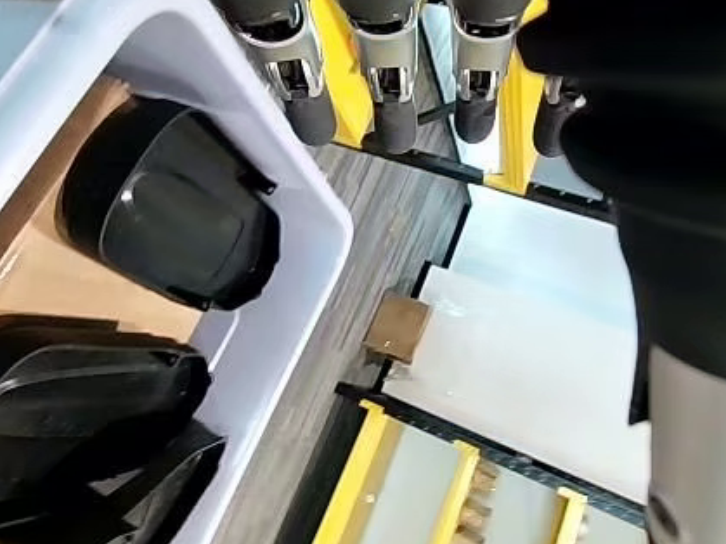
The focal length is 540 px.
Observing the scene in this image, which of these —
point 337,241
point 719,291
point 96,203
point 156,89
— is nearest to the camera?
point 719,291

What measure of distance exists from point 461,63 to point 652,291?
108mm

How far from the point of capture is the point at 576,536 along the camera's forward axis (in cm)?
144.7

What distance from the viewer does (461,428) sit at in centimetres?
161.8

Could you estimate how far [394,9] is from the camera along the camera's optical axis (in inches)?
4.91

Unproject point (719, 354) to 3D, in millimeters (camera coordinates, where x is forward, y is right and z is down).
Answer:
(57, 40, 9)

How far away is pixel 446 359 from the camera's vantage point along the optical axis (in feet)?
5.623

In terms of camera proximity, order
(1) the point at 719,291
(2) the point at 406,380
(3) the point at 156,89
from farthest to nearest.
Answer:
(2) the point at 406,380 > (3) the point at 156,89 > (1) the point at 719,291

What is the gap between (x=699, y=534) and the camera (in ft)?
0.225

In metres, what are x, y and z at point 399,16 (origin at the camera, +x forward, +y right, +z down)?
(0.131, 0.009, -0.062)

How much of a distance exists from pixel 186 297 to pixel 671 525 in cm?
41.5

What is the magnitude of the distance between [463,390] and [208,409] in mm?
1226

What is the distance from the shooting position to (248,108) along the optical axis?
1.263ft

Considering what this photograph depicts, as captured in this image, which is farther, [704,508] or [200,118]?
[200,118]

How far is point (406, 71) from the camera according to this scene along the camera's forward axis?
15.7cm

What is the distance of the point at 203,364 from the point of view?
0.520 meters

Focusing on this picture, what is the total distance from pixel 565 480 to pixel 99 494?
1385 millimetres

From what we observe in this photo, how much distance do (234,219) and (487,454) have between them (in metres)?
1.305

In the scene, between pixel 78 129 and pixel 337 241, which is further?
pixel 337 241

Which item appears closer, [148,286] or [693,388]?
[693,388]

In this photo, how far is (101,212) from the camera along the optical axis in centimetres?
33.0

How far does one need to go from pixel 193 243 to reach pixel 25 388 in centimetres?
14.9

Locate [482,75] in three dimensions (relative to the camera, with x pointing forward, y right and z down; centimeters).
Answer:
(15.0, 3.4, -5.6)
